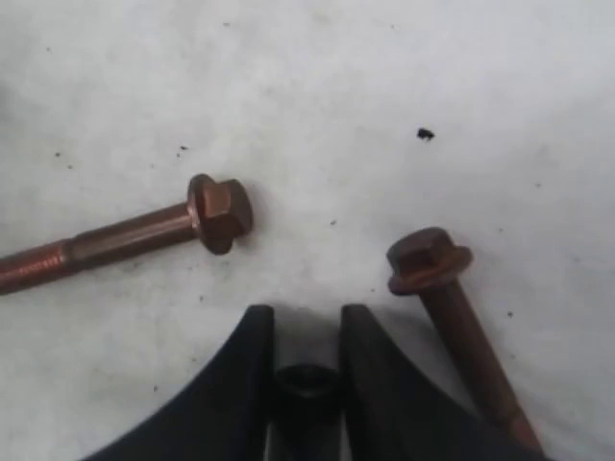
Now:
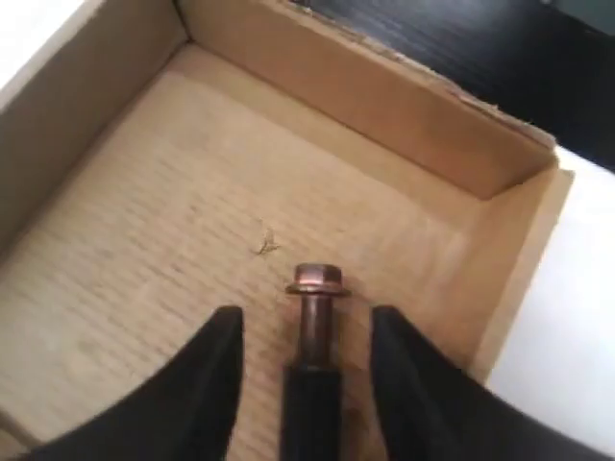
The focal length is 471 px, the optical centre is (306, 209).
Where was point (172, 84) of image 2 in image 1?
out of view
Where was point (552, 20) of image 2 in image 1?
out of view
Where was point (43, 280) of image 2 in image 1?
out of view
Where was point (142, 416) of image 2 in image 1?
on the gripper
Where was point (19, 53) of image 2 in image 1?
out of view
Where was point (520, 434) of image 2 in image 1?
on the gripper
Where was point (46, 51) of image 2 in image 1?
out of view
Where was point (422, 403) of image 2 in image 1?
on the gripper
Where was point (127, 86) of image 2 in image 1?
out of view
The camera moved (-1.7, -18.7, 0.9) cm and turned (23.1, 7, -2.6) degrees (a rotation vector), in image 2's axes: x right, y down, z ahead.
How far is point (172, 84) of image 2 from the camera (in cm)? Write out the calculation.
Same point in image 1: out of view, so can't triangulate
Estimated depth: about 19.1 cm
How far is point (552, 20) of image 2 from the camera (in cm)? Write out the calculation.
Same point in image 1: out of view, so can't triangulate
Estimated depth: about 21.3 cm
